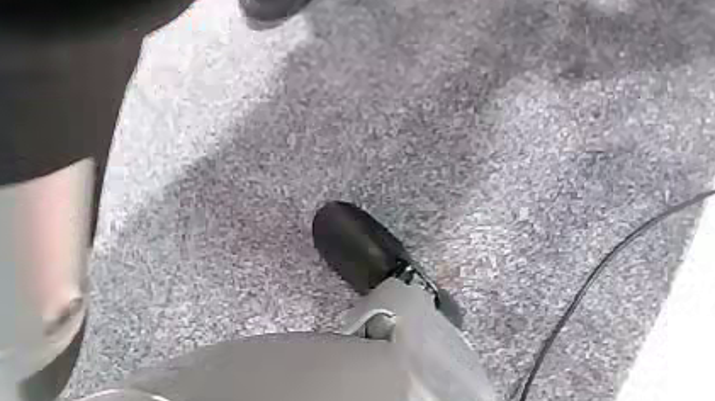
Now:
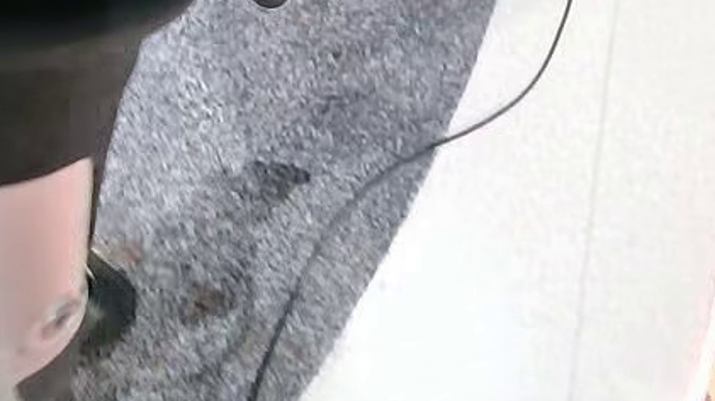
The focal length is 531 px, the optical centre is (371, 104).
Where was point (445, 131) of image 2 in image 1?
[712, 182]
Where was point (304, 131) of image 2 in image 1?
[577, 182]
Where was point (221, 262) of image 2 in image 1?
[521, 292]
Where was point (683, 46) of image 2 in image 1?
out of view
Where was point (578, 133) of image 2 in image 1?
out of view
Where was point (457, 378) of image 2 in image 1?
out of view
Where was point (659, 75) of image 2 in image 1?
out of view
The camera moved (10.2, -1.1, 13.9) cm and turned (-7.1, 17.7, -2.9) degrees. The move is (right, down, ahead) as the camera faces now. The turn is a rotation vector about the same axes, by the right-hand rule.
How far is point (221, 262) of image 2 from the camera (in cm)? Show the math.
Match in image 1: (521, 292)
Lens distortion: small
Without the rotation = (521, 292) rotated by (7.1, -17.7, 2.9) degrees = (343, 218)
Shift in x = 343 - 221 = 122 px
Pixels from centre = 343 - 371 = -28 px
Depth = (focal length · move right - pixels from centre · move ahead) / shift = (531 · 10.2 - (-28) · 13.9) / 122 = (5416.2 - (-389.2)) / 122 = 5805.4 / 122 = 47.6 cm
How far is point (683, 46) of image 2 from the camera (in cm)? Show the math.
Match in image 1: out of view, so can't triangulate
Depth ≈ 73.5 cm
